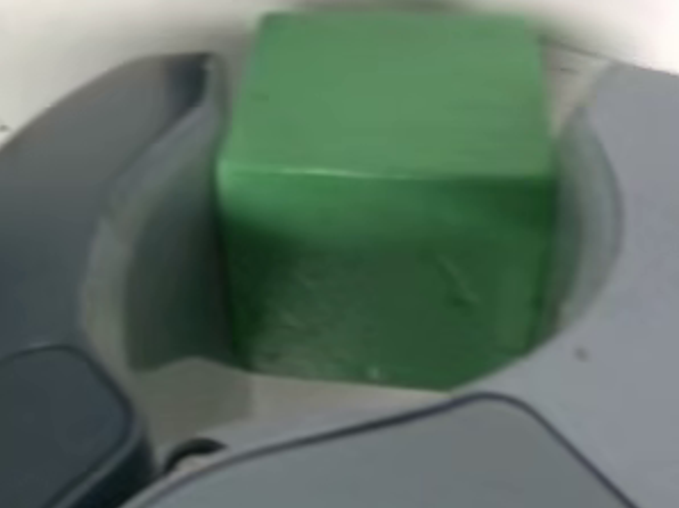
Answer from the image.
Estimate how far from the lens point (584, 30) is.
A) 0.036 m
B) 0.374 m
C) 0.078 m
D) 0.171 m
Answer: D)
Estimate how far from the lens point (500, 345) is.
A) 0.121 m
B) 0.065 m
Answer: A)
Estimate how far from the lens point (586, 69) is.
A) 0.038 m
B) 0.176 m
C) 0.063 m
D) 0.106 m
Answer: B)
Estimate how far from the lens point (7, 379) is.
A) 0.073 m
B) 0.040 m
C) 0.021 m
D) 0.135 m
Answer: A)
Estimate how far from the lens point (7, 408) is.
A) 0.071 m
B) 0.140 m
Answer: A)
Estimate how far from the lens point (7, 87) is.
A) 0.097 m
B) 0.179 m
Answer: B)
